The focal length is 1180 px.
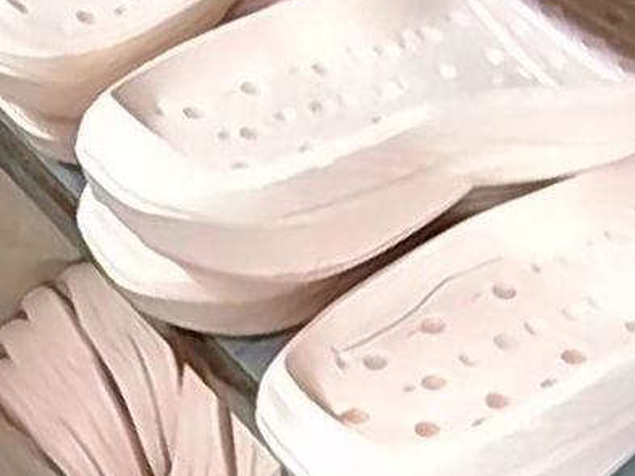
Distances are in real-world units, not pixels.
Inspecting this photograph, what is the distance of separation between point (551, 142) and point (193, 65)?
116 mm

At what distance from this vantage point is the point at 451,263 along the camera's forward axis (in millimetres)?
382

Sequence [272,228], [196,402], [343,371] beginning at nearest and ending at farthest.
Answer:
[272,228] < [343,371] < [196,402]

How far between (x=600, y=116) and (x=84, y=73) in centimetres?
16.3

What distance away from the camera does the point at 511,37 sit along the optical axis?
16.66 inches

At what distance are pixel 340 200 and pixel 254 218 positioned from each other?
27 millimetres

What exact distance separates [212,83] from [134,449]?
86.4 cm

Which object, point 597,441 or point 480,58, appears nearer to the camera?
point 597,441

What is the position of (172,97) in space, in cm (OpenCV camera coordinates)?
(-4.5, -4.4, 36.2)

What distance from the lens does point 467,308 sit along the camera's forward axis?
1.227 feet

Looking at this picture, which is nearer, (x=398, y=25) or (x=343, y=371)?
(x=343, y=371)

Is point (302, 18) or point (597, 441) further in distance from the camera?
point (302, 18)

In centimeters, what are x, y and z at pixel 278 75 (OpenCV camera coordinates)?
(-1.2, -5.2, 37.7)

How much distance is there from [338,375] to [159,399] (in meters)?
0.834

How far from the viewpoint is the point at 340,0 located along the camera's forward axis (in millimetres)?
397

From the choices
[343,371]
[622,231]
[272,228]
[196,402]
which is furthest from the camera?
[196,402]

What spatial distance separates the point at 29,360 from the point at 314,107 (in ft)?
3.139

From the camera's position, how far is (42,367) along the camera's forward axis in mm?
1253

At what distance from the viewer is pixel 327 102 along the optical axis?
1.209 feet

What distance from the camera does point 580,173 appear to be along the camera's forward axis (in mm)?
402

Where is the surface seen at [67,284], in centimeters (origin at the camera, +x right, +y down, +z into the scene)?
(-27.1, 5.1, 126.5)

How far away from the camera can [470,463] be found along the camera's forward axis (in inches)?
12.65

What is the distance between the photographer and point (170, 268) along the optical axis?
374 millimetres
